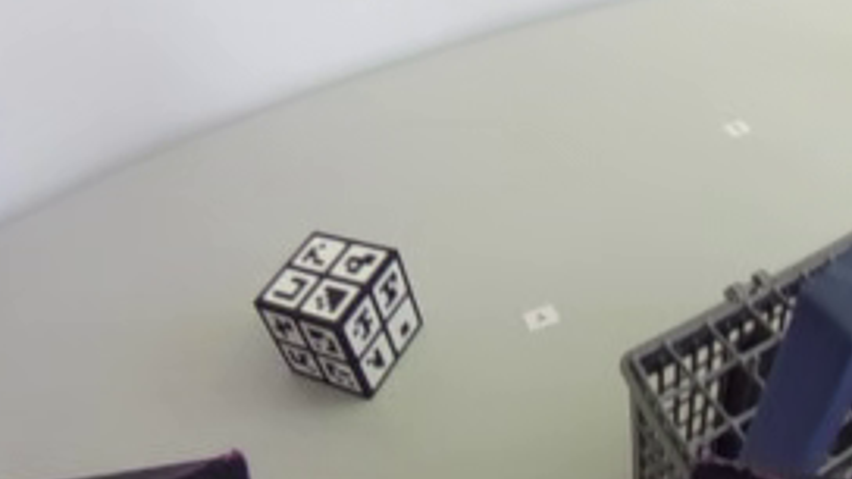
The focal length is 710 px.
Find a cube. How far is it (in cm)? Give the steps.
Pixel: (336, 305)
Endpoints: (289, 264), (399, 357)
Size in pixels = sqrt((399 - 289)^2 + (357 - 264)^2) = 144 px
True size: about 8.0 cm
Distance = focal length * true size / size in pixels = 710 * 8.0 / 144 = 39.4 cm
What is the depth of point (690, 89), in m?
0.55
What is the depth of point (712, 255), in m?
0.42
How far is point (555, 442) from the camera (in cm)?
35.0
